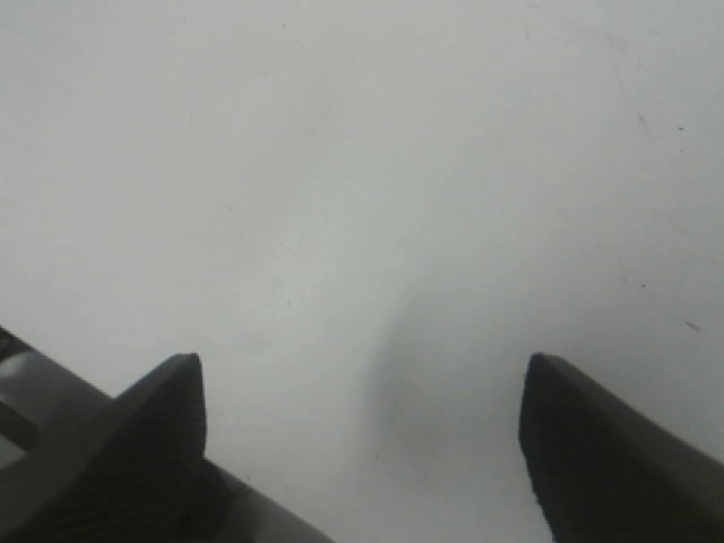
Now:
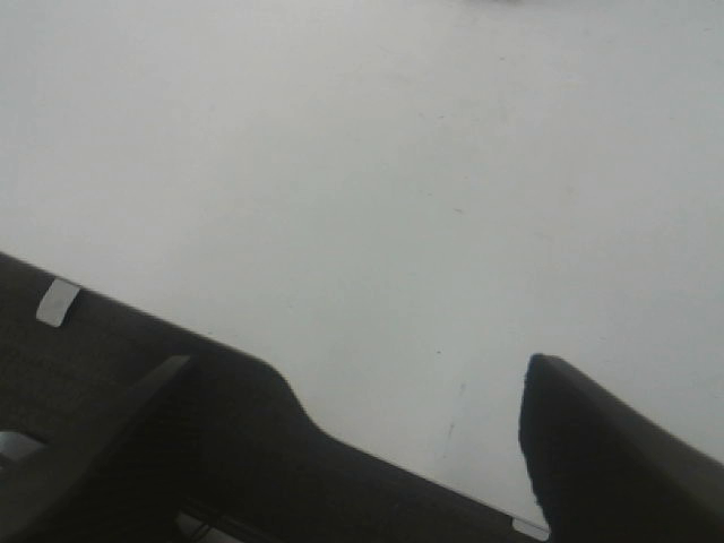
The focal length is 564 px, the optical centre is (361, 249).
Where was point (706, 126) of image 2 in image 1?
out of view
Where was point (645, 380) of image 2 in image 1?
out of view
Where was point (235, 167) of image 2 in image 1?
[278, 198]
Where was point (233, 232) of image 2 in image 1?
[269, 313]
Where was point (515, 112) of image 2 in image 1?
out of view
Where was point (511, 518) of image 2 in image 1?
out of view
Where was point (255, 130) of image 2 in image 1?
[313, 132]
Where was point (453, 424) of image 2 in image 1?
out of view
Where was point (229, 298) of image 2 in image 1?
[257, 425]
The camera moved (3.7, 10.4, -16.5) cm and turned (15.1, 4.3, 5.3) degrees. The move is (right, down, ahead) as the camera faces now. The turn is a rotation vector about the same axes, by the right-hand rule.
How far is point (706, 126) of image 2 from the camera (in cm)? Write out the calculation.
In image 1: out of view, so can't triangulate
Estimated depth ≈ 38.7 cm
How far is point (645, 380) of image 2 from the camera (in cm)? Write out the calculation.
In image 1: out of view, so can't triangulate
Estimated depth ≈ 33.1 cm
